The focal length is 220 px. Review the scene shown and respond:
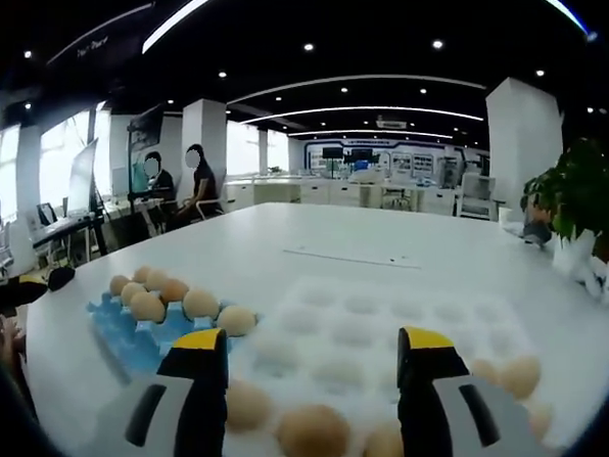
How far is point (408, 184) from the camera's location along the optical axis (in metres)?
2.73

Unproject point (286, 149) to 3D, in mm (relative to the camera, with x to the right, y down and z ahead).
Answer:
(-545, -2352, 6152)

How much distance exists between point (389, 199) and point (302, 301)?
6.05m

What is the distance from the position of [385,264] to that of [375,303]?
0.19 metres

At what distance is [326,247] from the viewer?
19.74 inches

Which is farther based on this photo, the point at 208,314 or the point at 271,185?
the point at 271,185

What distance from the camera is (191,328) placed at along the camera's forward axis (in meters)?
0.18

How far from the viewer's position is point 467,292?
0.27 meters

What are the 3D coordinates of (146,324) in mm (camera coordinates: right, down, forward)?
(-164, 98, 162)

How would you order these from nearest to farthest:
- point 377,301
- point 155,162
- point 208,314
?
point 208,314
point 377,301
point 155,162

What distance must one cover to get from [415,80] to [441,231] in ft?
13.85

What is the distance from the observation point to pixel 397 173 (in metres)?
3.05

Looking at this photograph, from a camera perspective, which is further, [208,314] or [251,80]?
[251,80]

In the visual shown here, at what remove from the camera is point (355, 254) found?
460 mm

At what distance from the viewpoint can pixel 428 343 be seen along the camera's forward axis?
80 mm

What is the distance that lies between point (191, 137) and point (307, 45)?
3.09 metres

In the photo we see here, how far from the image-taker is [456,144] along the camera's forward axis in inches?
189.26

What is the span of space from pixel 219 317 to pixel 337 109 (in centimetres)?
590.0

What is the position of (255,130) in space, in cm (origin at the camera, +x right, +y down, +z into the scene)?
(-150.8, -301.4, 604.7)

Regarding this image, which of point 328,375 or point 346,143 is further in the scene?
point 346,143

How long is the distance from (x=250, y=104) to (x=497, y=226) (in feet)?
19.46

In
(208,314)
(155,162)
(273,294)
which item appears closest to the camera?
(208,314)

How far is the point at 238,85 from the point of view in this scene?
11.791 ft
